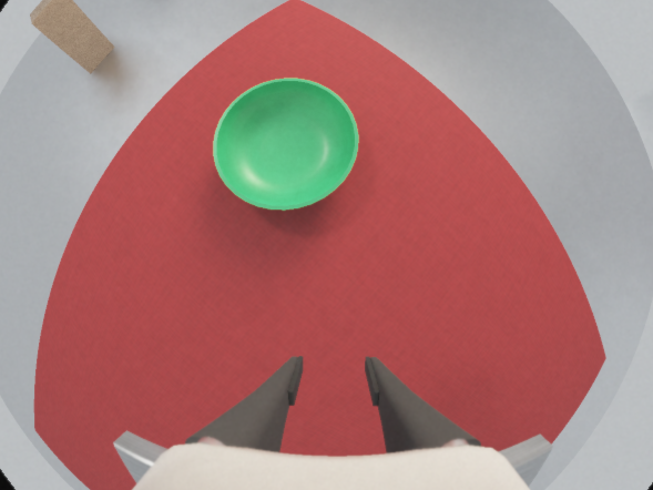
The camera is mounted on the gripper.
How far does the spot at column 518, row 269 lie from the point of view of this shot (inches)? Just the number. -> 9.1
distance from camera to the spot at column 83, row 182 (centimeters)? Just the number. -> 87.5
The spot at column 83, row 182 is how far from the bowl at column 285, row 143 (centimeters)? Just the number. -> 147.0
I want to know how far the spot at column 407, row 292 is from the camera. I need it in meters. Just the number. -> 0.222
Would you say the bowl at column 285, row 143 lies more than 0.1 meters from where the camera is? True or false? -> True
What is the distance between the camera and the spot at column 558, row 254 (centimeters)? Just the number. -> 23.8
